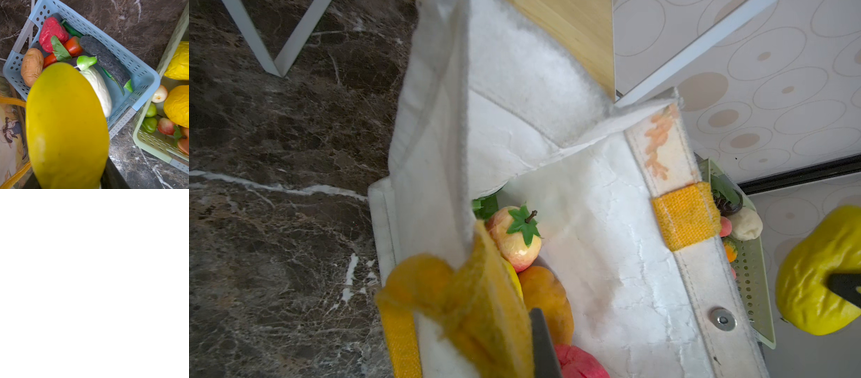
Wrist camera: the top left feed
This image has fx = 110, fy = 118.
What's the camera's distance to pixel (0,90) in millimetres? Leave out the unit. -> 261
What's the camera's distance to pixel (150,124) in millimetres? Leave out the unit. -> 255
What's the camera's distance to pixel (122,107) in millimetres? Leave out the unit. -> 264
